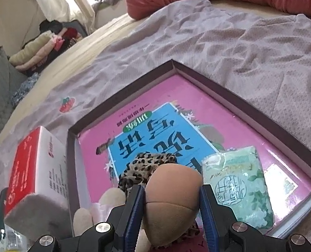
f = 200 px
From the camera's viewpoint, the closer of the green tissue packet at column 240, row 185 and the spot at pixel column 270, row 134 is the green tissue packet at column 240, row 185.
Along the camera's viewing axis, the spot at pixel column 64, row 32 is 205.3 centimeters out.
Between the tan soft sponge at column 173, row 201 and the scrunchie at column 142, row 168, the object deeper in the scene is the scrunchie.
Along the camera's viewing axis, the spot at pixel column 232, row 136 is 20.3 centimeters out.
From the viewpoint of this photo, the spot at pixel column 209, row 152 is 20.2 centimeters away.
